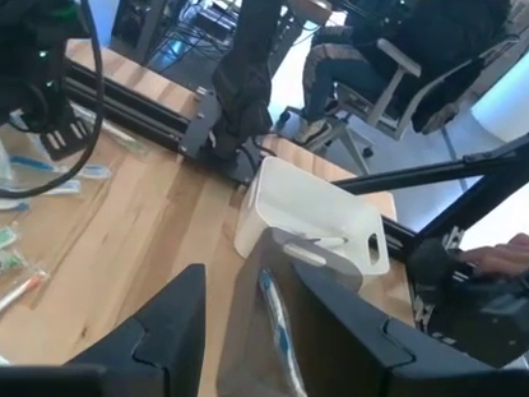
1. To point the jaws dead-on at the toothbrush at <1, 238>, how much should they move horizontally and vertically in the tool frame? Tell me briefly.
It's 233 millimetres to the left and 124 millimetres down.
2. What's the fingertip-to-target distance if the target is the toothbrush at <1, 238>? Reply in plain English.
Straight-line range from the fingertips to the toothbrush at <1, 238>: 392 millimetres.
